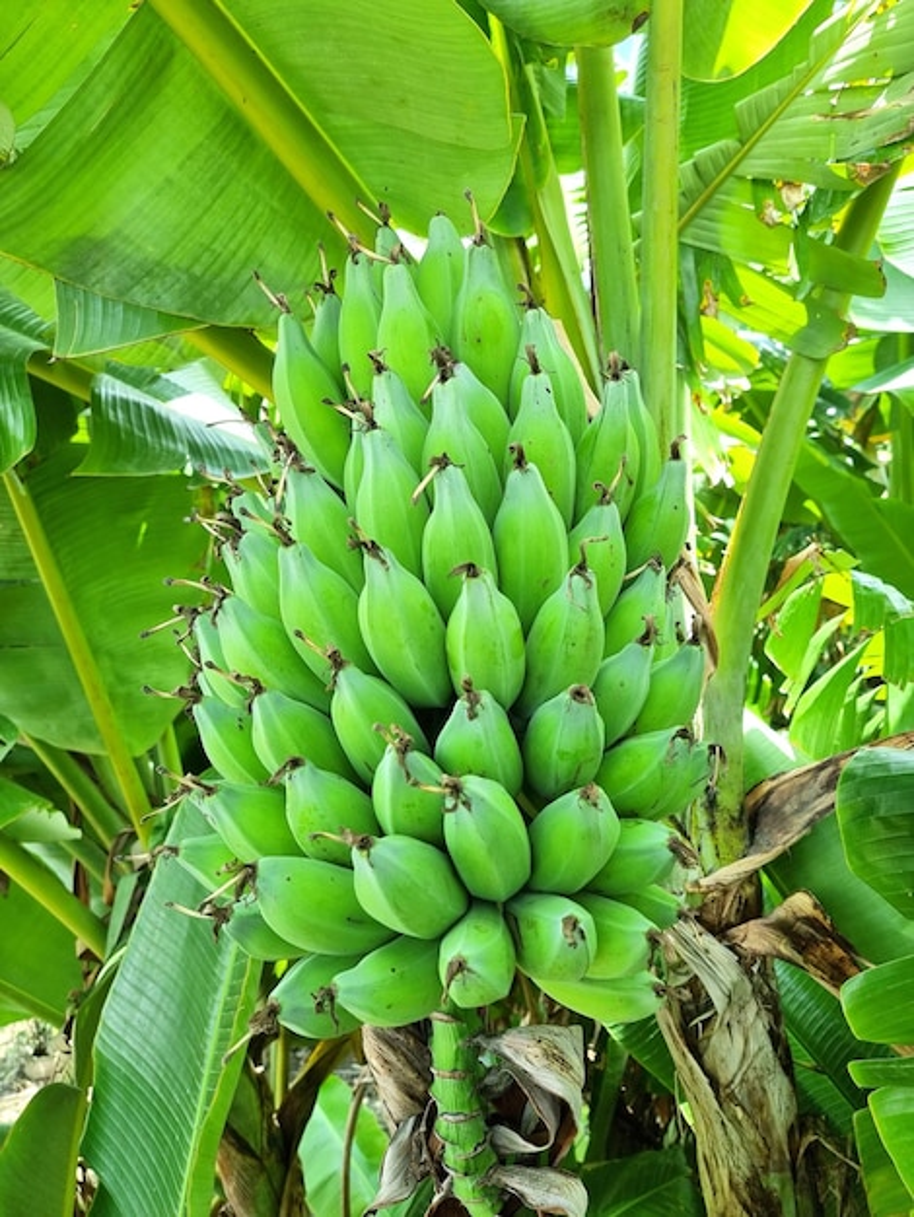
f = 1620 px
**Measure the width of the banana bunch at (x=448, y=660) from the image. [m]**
0.320

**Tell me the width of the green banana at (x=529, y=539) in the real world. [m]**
0.045

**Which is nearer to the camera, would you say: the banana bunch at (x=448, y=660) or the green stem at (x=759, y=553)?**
banana bunch

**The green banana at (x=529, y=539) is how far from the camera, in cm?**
102.0

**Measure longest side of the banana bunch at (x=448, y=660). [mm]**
492

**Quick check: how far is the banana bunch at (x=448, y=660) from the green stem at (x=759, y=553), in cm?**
50.2

